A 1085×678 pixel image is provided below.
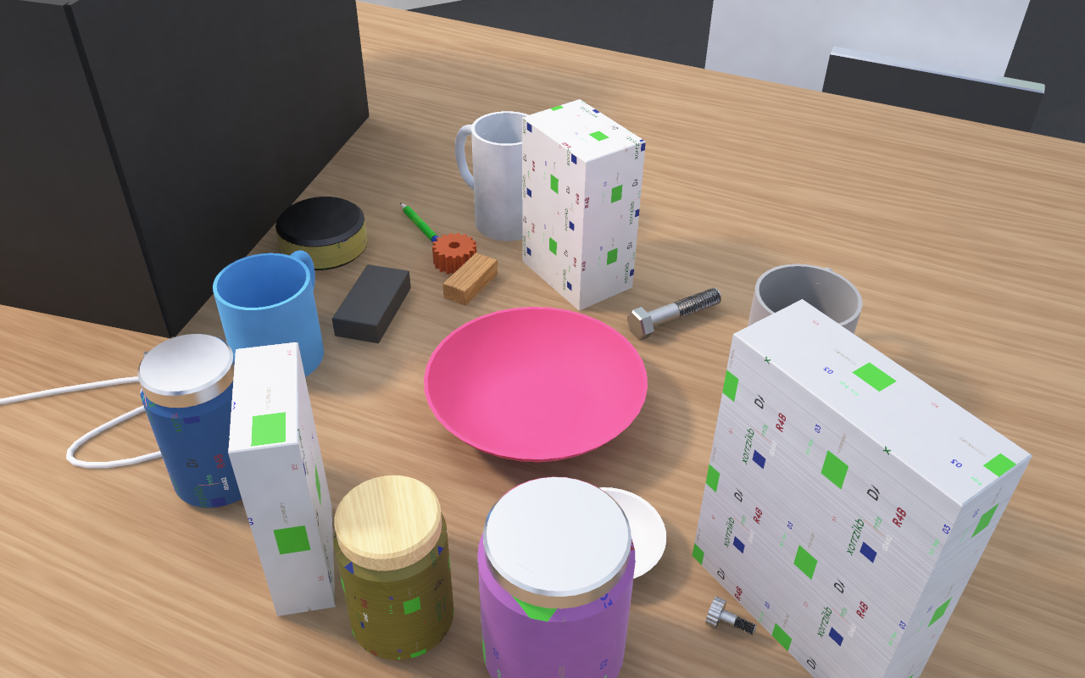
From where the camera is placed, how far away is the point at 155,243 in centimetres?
78.2

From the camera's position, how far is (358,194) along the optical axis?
101.6 centimetres

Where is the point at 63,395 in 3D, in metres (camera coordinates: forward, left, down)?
(0.776, 0.393, 0.046)

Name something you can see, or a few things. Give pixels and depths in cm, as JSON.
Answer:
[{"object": "bowl", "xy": [535, 383], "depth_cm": 78.7}, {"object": "block", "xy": [470, 279], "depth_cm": 87.3}]

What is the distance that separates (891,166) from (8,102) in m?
0.876

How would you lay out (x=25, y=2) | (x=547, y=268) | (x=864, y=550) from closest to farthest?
(x=864, y=550) < (x=25, y=2) < (x=547, y=268)

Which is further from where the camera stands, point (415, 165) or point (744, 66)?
point (744, 66)

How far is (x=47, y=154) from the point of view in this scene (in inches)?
28.77

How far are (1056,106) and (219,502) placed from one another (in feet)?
9.040

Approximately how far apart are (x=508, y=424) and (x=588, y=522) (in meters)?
0.229

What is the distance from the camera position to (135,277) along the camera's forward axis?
0.794m

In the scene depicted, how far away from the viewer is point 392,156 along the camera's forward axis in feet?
3.537

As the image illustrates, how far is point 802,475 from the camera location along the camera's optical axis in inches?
20.66

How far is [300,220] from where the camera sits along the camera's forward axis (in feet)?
2.995

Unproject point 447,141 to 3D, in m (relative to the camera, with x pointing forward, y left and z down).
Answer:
(1.105, 0.111, -0.230)

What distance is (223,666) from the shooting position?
1.946ft

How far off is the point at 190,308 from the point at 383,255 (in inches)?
7.39

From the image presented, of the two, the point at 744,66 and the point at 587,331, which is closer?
the point at 587,331
